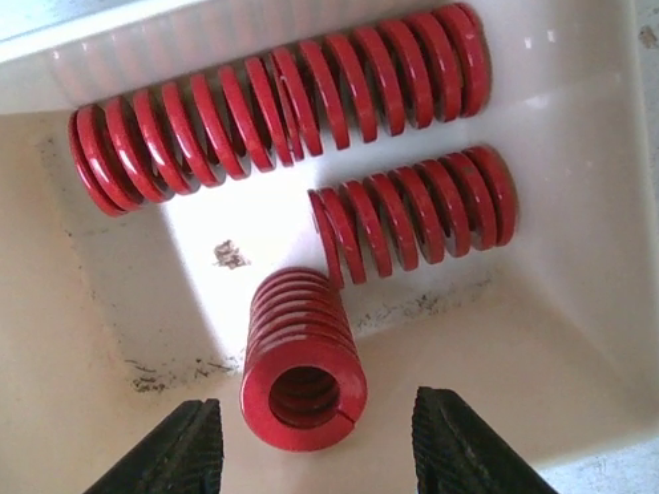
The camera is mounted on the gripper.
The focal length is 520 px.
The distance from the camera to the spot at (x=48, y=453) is 0.118 m.
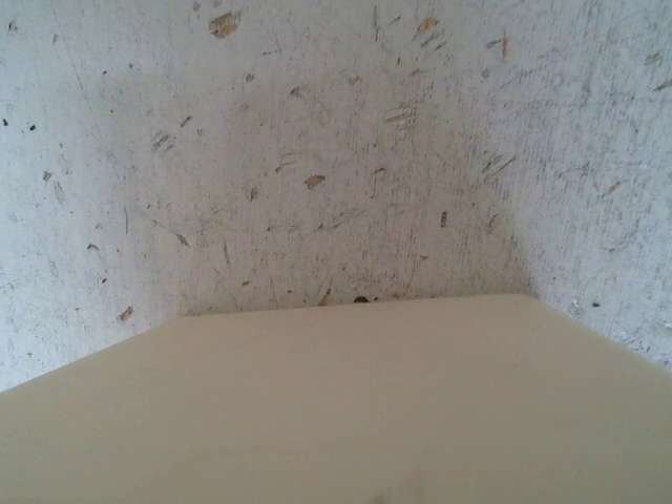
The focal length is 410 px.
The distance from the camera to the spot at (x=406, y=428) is 0.039 m.
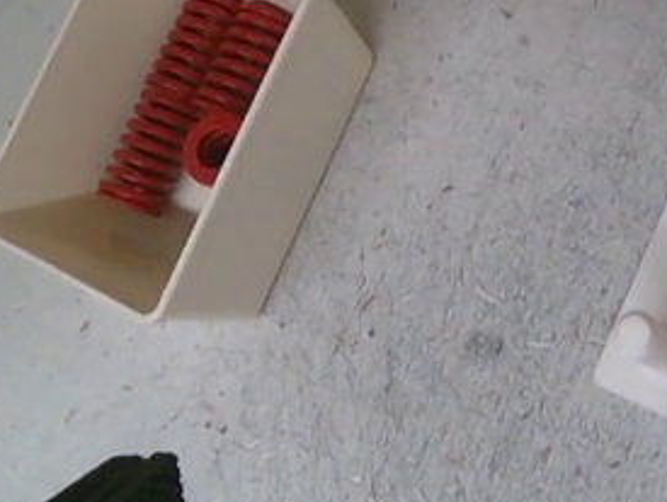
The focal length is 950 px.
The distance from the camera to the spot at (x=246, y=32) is 0.407 m.
